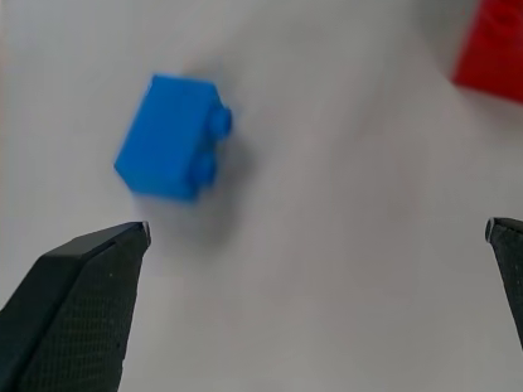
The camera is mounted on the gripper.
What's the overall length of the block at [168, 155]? It comes to about 1.4 in.
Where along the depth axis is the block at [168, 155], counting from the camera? The camera is 5.2 in from the block at [168, 155].
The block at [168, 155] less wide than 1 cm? no
